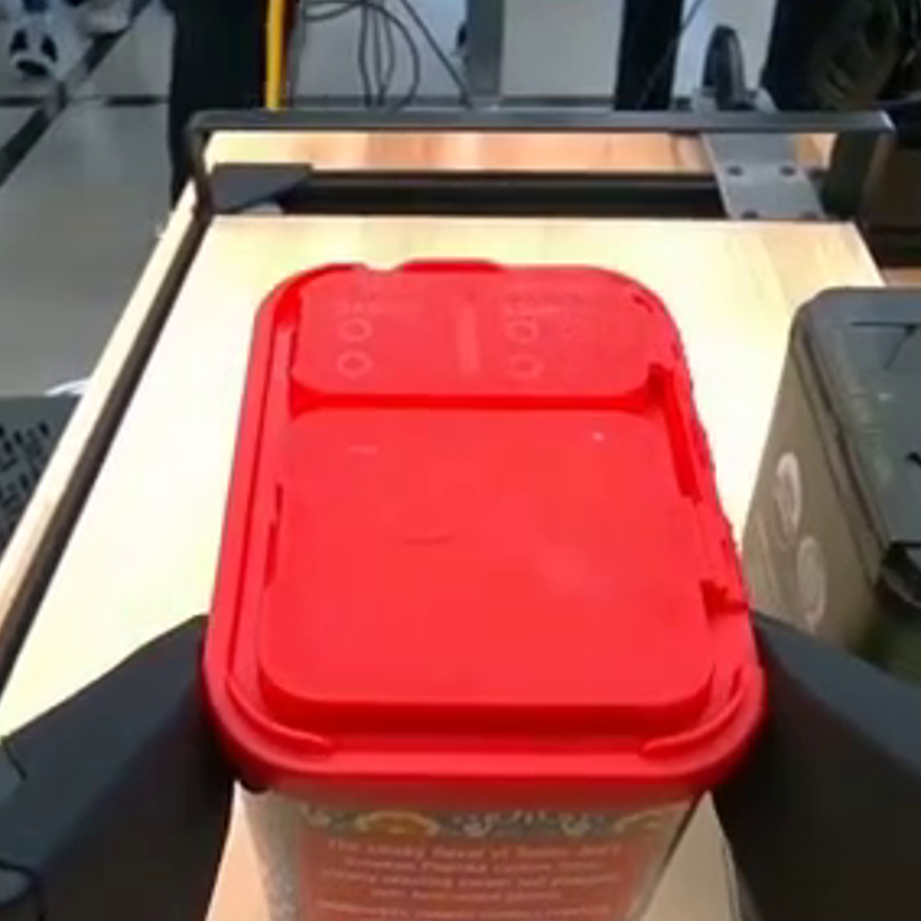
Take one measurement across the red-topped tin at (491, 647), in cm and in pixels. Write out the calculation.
Real size ≈ 4.7 cm
Edge pixels: (209, 647), (753, 647)
Size in pixels = 753 - 209 = 544 px
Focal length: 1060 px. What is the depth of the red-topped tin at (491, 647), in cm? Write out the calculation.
Distance from the camera = focal length * real size / size in pixels = 1060 * 4.7 / 544 = 9.2 cm
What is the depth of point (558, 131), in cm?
71.8
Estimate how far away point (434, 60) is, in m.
2.516
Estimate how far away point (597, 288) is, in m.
0.117
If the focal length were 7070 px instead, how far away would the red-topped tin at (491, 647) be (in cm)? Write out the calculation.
Distance from the camera = focal length * real size / size in pixels = 7070 * 4.7 / 544 = 61.1 cm
